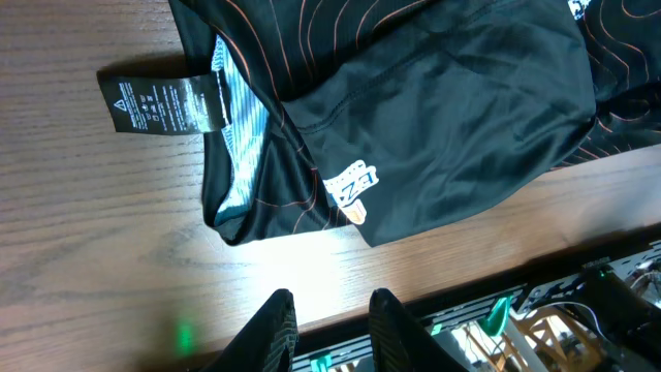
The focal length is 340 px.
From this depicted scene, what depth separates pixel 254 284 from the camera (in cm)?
27.9

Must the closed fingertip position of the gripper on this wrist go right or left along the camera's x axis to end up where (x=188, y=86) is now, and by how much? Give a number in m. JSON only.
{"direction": "left", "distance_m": 0.066}

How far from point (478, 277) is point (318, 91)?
33.5 centimetres

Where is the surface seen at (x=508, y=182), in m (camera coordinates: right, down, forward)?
(0.128, -0.003, 0.244)

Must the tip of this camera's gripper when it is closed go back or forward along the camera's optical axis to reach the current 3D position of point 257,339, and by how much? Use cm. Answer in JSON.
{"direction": "back", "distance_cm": 3.1}

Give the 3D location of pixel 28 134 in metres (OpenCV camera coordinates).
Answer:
(-0.144, -0.024, 0.157)

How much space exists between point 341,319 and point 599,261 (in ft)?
1.127

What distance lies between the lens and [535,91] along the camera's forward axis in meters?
0.209

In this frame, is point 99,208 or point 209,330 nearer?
point 99,208

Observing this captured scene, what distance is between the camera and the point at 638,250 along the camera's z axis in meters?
0.450

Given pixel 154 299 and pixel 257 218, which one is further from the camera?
pixel 154 299

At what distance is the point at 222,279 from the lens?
26.3 cm

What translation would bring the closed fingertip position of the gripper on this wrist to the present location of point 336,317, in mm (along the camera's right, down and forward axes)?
(4, 106, 262)

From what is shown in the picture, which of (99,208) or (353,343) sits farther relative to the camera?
(353,343)

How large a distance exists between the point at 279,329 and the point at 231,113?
0.132 meters

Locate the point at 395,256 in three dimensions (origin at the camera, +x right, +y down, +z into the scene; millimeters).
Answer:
(58, 66, 317)

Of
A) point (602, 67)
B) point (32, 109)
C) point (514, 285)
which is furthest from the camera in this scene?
point (514, 285)

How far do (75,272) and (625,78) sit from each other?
401 mm

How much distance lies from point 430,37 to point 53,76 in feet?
0.589

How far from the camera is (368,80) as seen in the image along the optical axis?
177mm

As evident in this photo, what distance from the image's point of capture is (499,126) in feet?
0.707

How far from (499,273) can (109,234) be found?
408 millimetres

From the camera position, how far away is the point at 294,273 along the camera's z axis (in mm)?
287

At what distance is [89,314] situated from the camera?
0.243m

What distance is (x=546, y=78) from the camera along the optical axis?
20.6 centimetres

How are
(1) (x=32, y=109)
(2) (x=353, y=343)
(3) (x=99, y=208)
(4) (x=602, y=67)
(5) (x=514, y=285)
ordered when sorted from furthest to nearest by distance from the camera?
(5) (x=514, y=285) > (2) (x=353, y=343) > (4) (x=602, y=67) > (3) (x=99, y=208) > (1) (x=32, y=109)

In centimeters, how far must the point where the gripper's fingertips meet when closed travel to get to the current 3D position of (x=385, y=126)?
11.9
